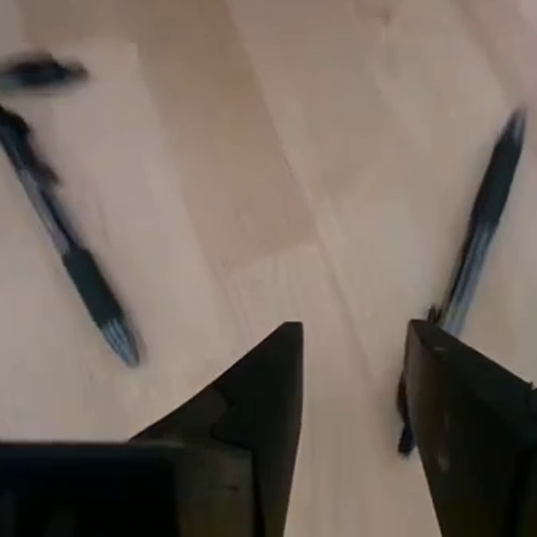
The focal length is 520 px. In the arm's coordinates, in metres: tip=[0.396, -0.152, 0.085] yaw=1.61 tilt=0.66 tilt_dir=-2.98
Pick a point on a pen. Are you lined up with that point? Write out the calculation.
Pen: pixel (11, 130)
Where the gripper would land if lowered vertically: (360, 379)
Error right in the image ≈ -0.151 m
Error up in the image ≈ 0.109 m
Image right, in the arm's axes = (cos(yaw), sin(yaw)) = (cos(1.61), sin(1.61)) = (-0.039, 0.999)
Image up, in the arm's axes = (-sin(yaw), cos(yaw)) = (-0.999, -0.039)
Move = error right * image right + error up * image up = -0.151 * (-0.039, 0.999) + 0.109 * (-0.999, -0.039) = (-0.103, -0.155) m
Goal = tip + move = (0.396, -0.152) + (-0.103, -0.155) = (0.293, -0.307) m
Length of the move = sqrt((-0.103)^2 + (-0.155)^2) = 0.186 m
Lined up (within 0.02 m)? 0.186 >= 0.02, so no
